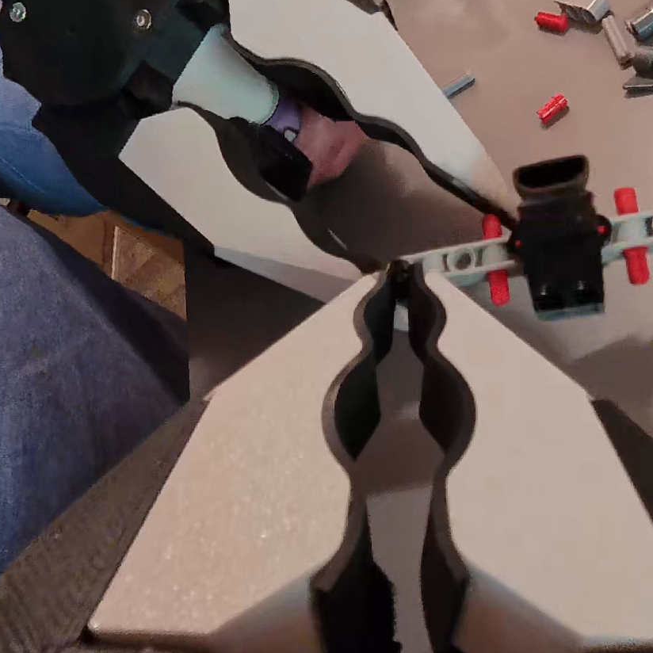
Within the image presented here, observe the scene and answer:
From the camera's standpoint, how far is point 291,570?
0.230 ft

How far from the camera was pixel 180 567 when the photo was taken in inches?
2.82

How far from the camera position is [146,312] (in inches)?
12.30

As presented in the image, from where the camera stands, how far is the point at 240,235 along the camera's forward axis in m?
0.18

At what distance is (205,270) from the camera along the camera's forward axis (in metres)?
0.32

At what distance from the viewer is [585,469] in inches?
3.12

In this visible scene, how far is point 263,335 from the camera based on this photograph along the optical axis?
0.873 ft

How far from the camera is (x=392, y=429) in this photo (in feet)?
0.65
